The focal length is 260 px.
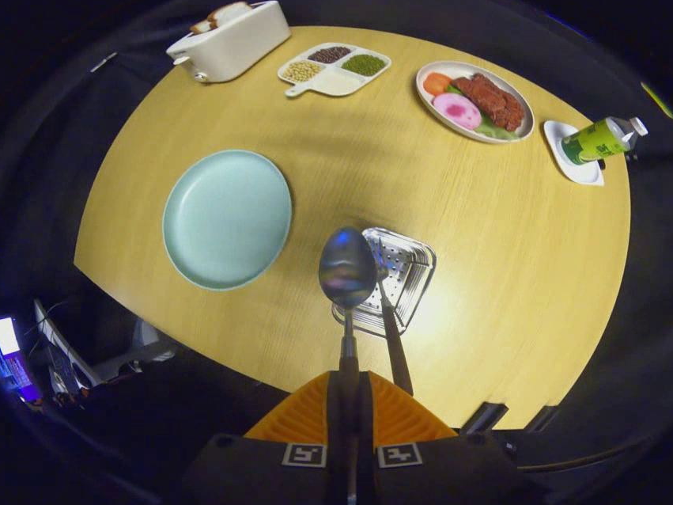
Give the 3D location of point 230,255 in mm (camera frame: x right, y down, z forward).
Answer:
(-143, 2, 330)

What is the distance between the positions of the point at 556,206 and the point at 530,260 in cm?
11.8

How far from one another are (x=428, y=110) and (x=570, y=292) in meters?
0.382

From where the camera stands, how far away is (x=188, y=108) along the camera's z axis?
361 mm

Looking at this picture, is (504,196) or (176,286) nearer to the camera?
(504,196)

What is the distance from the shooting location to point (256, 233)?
327 mm

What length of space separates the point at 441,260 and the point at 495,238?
85 mm

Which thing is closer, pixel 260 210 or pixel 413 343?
pixel 413 343

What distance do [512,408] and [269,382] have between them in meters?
0.381

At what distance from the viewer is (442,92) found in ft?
1.000

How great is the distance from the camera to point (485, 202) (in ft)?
0.983

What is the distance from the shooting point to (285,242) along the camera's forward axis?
32.7cm

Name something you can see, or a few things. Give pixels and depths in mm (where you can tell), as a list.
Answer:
- wire cutlery holder (403, 274)
- pale green plate (226, 218): 335 mm
- spoon (348, 268): 158 mm
- table (488, 241): 295 mm
- fork (393, 343)

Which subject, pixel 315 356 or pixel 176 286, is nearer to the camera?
pixel 315 356

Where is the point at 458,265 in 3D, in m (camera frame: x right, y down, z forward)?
(0.151, 0.016, 0.297)

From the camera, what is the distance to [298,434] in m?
0.073

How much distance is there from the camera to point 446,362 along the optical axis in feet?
0.931

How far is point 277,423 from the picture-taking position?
79 mm
